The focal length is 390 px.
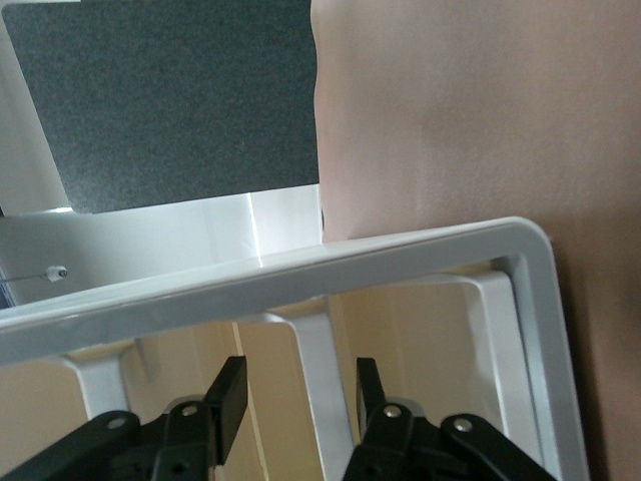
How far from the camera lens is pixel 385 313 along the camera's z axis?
24.4 centimetres

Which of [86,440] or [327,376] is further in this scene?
[327,376]

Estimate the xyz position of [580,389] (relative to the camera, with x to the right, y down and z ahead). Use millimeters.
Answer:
(95, 54, 143)

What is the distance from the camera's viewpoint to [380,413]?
0.382 feet

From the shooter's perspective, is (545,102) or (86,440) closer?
(86,440)

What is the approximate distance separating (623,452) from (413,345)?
101 mm

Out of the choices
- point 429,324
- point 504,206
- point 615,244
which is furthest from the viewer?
point 429,324

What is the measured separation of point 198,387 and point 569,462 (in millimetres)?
155

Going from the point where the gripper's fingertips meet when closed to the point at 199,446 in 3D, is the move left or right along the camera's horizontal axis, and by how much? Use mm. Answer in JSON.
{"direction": "left", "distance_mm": 19}

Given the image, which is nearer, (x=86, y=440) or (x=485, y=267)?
(x=86, y=440)

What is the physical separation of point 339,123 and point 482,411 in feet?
1.09

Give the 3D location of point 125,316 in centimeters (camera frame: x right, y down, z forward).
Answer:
(-5.7, 2.1, 11.2)

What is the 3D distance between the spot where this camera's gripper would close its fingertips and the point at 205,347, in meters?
0.07

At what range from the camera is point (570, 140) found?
0.13 metres

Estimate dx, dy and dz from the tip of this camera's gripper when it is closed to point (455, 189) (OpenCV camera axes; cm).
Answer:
(8.1, -9.2, 4.4)

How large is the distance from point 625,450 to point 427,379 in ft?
0.29

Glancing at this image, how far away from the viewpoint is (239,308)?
116 millimetres

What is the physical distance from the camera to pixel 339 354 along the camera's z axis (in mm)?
129

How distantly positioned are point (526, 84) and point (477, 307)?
86mm

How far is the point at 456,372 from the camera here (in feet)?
0.57

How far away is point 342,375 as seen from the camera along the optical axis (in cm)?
13.0

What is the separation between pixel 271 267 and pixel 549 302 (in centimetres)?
9.8

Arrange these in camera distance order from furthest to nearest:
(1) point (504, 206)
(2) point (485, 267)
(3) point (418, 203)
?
(3) point (418, 203), (1) point (504, 206), (2) point (485, 267)

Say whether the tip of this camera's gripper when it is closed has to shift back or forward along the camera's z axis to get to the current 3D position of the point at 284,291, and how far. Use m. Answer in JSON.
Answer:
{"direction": "back", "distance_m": 0.047}

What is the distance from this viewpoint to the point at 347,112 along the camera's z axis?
0.38 meters

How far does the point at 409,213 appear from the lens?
0.901ft

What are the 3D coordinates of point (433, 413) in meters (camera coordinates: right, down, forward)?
(0.059, 0.091, 0.209)
